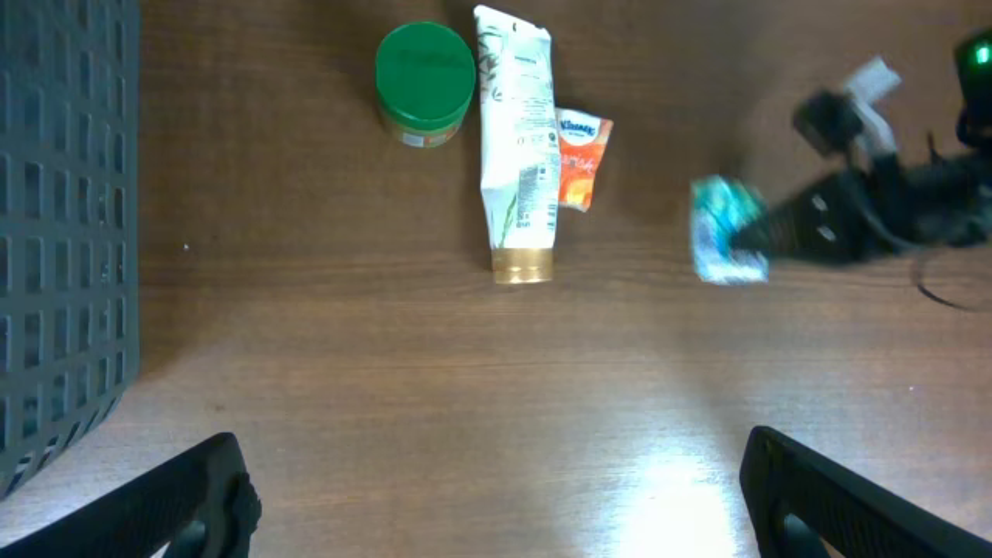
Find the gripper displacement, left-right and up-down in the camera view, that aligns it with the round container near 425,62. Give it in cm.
4.7 cm left, 5.6 cm up.
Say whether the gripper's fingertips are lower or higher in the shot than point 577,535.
Higher.
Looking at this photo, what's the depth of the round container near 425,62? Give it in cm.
Roughly 32.8 cm.
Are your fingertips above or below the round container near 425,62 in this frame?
Below.
